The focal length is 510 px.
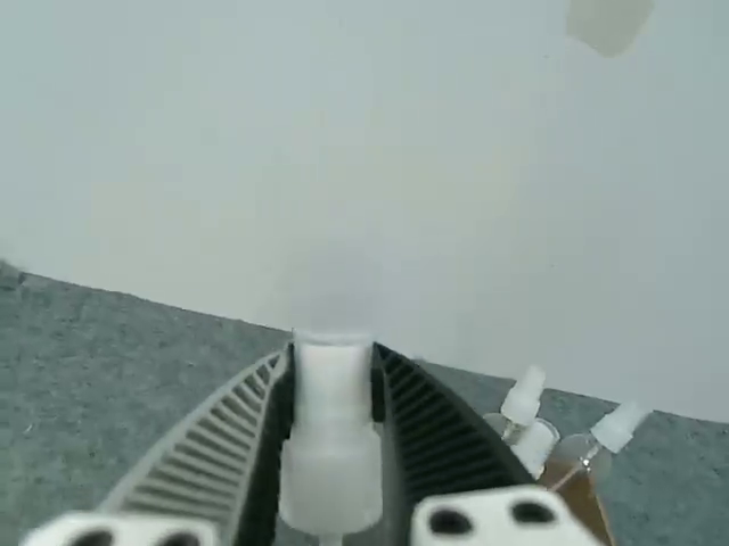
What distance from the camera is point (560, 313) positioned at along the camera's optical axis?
0.497 metres

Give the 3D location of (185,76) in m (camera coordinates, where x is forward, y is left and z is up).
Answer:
(0.381, 0.131, 0.148)

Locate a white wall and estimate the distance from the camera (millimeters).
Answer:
(342, 148), 409 millimeters

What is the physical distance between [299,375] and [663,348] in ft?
1.677

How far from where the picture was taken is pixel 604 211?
17.02 inches

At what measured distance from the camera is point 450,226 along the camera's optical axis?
0.447 meters

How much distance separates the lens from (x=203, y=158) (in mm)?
425

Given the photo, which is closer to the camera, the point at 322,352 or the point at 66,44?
the point at 322,352

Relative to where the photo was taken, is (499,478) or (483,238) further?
(483,238)

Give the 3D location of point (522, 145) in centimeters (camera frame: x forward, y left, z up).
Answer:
(39.9, -12.4, 10.3)

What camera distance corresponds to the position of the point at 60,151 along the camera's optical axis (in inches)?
16.86

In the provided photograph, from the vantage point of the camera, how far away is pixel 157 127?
41.2 centimetres

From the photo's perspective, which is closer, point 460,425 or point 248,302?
point 460,425

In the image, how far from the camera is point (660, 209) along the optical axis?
42.7 cm

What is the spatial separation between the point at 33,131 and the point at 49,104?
3.0 cm

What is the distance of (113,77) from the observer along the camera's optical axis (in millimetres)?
387

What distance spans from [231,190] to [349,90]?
5.31 inches

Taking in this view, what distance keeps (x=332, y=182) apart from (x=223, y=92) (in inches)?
4.20
